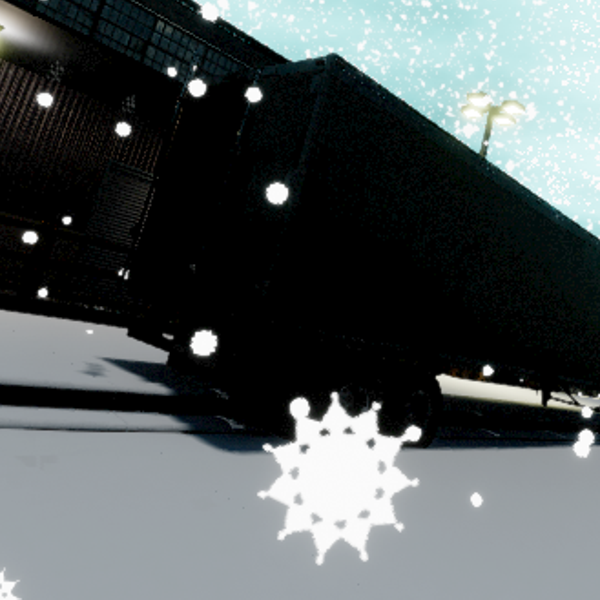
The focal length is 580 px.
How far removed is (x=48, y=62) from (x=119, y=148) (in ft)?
10.2

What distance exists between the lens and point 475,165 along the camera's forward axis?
24.5 ft

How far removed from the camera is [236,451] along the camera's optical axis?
5675 millimetres

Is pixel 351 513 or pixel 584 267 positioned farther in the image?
pixel 584 267

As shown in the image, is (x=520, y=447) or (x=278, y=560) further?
(x=520, y=447)

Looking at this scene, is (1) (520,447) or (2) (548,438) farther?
(2) (548,438)

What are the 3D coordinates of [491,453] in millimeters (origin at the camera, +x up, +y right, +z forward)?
(-2095, 2750, 8319)

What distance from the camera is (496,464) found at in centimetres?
758

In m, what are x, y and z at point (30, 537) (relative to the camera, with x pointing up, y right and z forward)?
(-1.10, -1.26, 3.35)

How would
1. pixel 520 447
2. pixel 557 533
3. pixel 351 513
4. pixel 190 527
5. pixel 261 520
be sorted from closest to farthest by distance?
pixel 351 513 < pixel 190 527 < pixel 261 520 < pixel 557 533 < pixel 520 447

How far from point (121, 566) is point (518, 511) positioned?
3777mm

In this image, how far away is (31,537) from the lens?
11.0ft

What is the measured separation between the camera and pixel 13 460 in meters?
4.37

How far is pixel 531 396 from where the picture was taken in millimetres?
17772

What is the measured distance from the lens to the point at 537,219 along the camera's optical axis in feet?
29.0

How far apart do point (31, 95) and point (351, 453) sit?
642 inches

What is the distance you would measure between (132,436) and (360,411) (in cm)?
246

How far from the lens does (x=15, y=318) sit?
31.7 ft

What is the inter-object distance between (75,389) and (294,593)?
318 cm

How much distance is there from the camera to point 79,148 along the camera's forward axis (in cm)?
1558

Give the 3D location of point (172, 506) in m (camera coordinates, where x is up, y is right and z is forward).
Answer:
(-1.24, -0.74, 4.12)

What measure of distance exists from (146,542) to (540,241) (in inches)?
298

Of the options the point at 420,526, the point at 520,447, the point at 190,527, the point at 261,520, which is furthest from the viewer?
the point at 520,447
